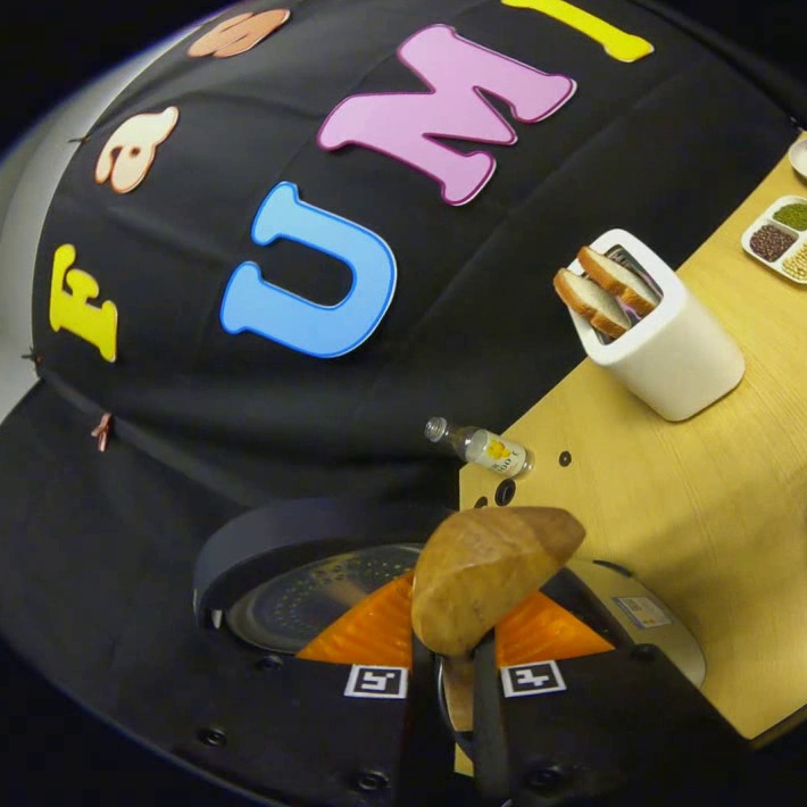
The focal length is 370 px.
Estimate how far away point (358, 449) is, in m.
0.709
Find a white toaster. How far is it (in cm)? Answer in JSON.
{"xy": [667, 347], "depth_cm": 28.6}
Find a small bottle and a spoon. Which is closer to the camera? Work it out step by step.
Small bottle: at (482, 447), depth: about 57.8 cm
Spoon: at (487, 574), depth: about 7.6 cm
Compare the depths: 7.6 < 57.8
Closer: spoon
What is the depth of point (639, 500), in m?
0.385
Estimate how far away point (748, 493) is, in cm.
26.1
